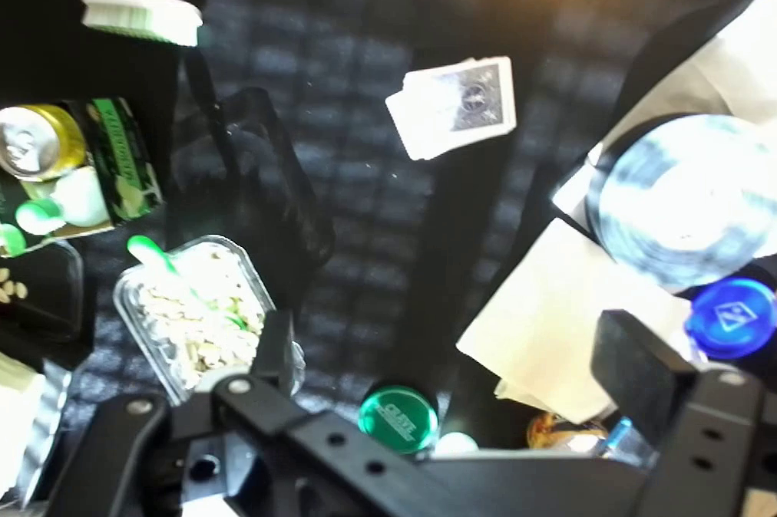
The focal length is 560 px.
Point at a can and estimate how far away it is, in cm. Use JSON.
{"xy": [35, 133], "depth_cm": 42.9}
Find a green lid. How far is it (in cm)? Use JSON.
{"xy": [397, 415], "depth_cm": 62.9}
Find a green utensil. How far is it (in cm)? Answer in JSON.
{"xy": [141, 246], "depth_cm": 51.8}
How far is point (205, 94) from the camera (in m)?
0.557
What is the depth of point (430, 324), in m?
0.605
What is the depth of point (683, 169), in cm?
50.6
